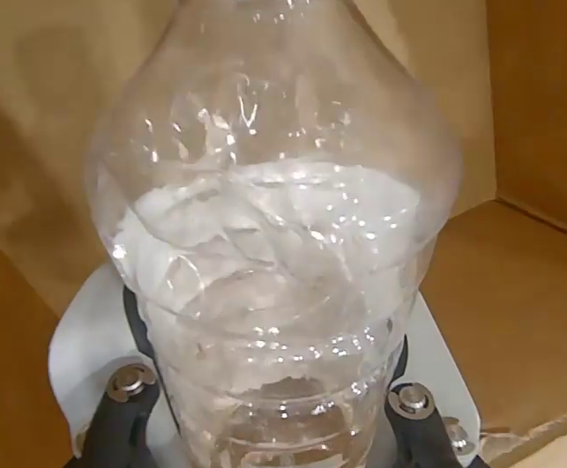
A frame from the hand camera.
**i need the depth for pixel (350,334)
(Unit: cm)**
8.0 centimeters

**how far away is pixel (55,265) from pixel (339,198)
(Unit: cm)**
21.5 centimeters

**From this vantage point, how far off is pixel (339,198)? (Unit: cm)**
6.9 centimeters

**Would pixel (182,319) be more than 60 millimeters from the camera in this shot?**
yep

